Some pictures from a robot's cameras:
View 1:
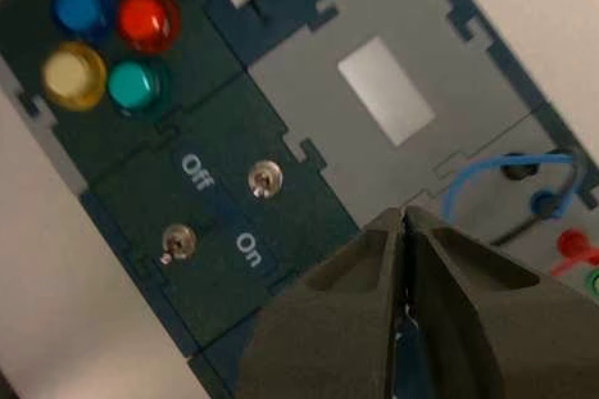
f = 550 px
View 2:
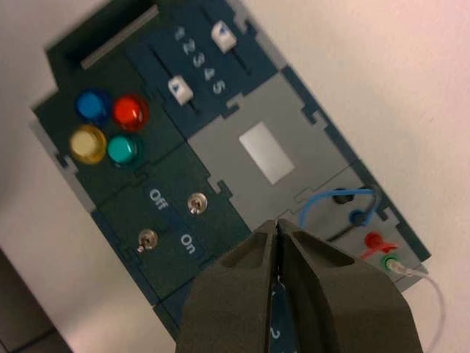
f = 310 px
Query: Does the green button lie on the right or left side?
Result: left
